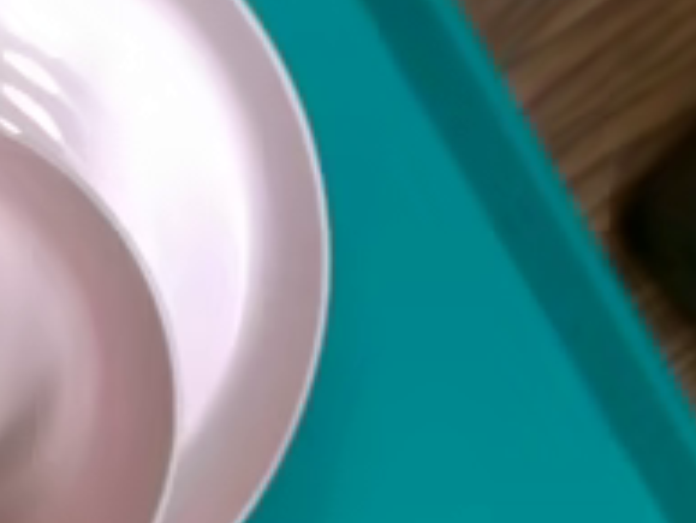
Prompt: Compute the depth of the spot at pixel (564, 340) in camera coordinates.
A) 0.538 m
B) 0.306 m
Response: B

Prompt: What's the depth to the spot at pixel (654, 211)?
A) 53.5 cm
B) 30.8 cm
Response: B

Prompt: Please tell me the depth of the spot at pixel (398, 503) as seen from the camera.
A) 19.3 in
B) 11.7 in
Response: B

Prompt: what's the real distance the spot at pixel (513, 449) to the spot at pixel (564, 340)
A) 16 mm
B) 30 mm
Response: B

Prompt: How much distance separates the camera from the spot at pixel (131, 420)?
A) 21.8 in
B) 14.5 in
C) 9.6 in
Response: C

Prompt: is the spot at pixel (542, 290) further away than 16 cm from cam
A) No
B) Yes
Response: B

